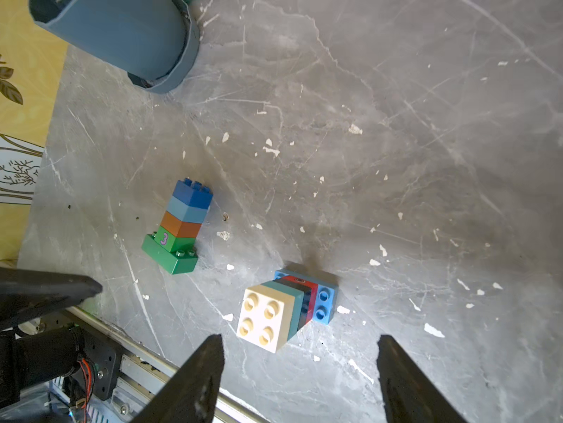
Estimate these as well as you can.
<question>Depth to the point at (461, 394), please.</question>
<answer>188 millimeters</answer>
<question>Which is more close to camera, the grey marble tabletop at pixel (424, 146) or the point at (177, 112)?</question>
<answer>the grey marble tabletop at pixel (424, 146)</answer>
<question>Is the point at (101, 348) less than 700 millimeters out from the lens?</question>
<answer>yes</answer>
